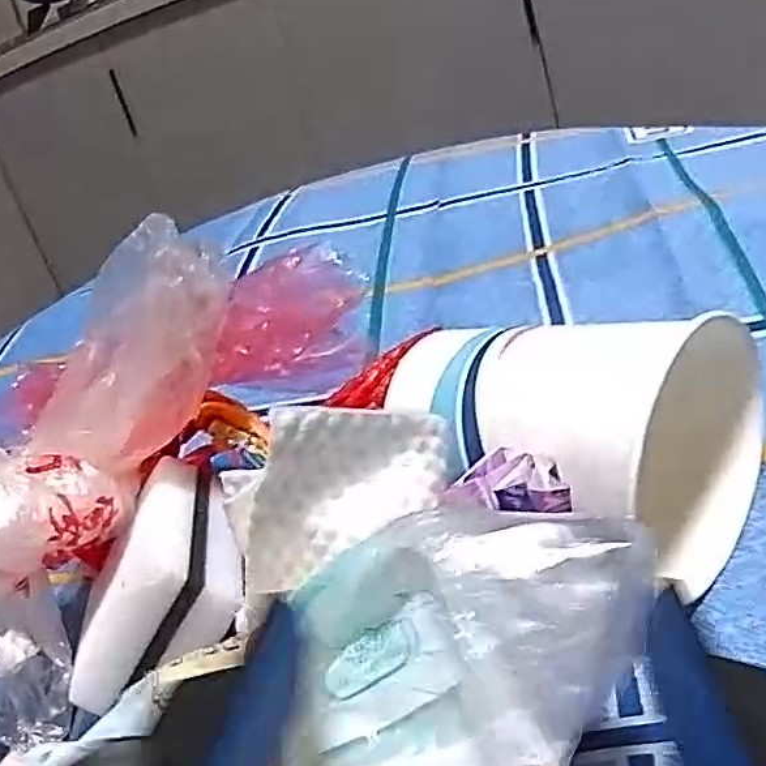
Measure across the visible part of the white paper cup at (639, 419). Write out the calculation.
Actual size ≈ 8.6 cm
Opposite edges: (475, 330), (756, 483)
Apparent size = √((756 − 475)² + (483 − 330)²) = 320 px
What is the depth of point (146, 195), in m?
1.592
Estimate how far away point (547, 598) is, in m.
0.110
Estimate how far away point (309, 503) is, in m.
0.150
